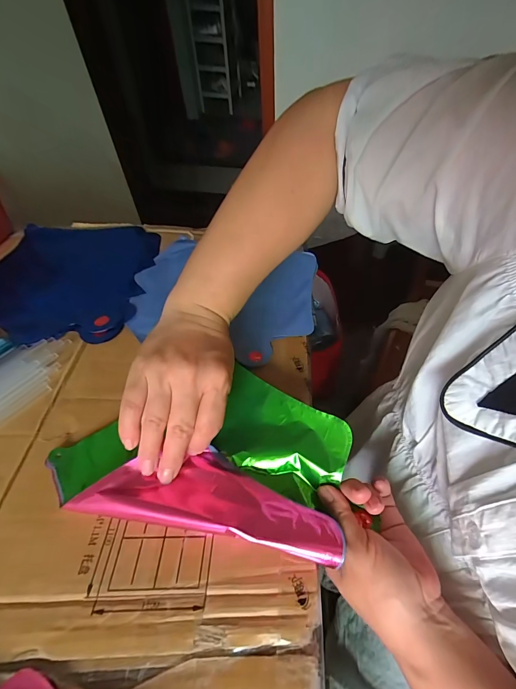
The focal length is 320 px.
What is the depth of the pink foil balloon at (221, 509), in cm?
25.5
